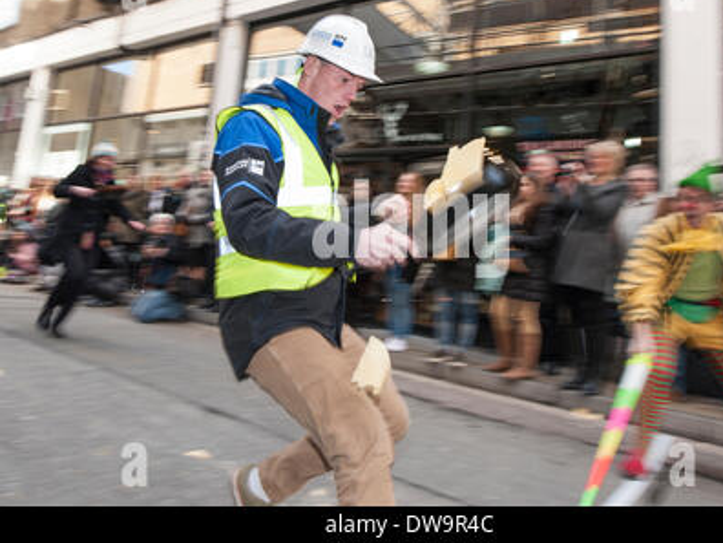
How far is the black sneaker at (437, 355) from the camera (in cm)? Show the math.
Edge pixels: (427, 356), (452, 356)
Real span across the line of sight ≈ 24.8 cm
Span in the image = 452 - 427 = 25 px
Focal length ≈ 580 px
Depth = focal length * real span / span in the image = 580 * 24.8 / 25 = 575.4 cm
